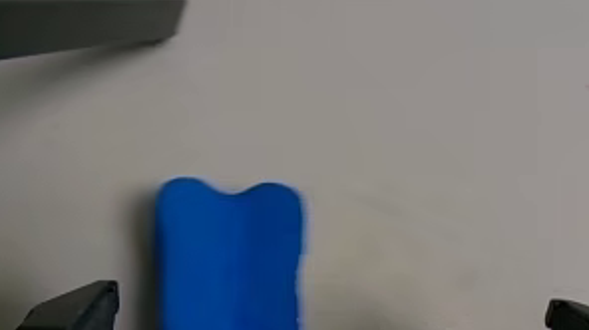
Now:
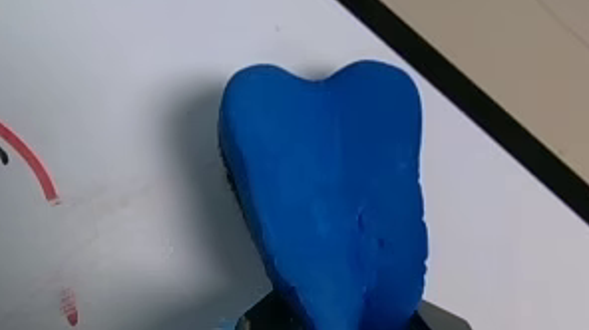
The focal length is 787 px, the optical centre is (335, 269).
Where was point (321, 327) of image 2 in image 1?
moved
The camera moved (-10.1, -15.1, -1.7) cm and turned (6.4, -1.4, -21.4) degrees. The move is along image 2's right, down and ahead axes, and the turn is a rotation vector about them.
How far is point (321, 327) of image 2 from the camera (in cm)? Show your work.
Match in image 1: it moved, so can't triangulate
Depth by eye ≈ 11.7 cm
